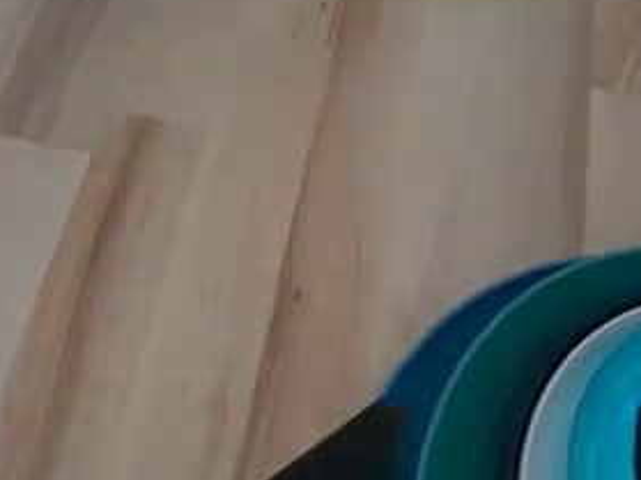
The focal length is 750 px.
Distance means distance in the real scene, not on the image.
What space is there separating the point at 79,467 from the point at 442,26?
0.931ft

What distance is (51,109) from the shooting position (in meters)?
0.374

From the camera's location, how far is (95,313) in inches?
12.89

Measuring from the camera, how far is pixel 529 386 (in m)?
0.282

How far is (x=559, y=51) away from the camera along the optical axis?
0.414 m

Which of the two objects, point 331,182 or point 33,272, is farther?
point 331,182

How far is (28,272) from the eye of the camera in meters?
0.335

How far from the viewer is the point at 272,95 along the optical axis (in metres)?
0.385

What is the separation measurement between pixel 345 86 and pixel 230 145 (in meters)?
0.068

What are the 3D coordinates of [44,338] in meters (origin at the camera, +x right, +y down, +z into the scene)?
(-0.108, 0.041, 0.322)

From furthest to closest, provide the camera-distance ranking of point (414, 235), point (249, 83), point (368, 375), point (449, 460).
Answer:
point (249, 83)
point (414, 235)
point (368, 375)
point (449, 460)

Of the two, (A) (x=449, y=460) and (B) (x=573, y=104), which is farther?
(B) (x=573, y=104)

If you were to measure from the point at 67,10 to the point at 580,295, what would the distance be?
283 mm

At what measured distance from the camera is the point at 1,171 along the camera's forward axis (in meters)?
0.357

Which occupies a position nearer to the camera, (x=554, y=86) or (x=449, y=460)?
(x=449, y=460)

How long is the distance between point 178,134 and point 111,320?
9.6 centimetres

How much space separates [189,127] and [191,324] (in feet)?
0.328

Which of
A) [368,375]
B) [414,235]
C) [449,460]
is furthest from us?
[414,235]

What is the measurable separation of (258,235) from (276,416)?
0.277 feet

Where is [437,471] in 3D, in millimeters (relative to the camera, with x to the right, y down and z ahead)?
(42, 83, 259)

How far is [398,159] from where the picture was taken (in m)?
0.372

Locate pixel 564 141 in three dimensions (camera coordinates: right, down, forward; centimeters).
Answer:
(12.9, -5.3, 38.4)

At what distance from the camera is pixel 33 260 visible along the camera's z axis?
338mm
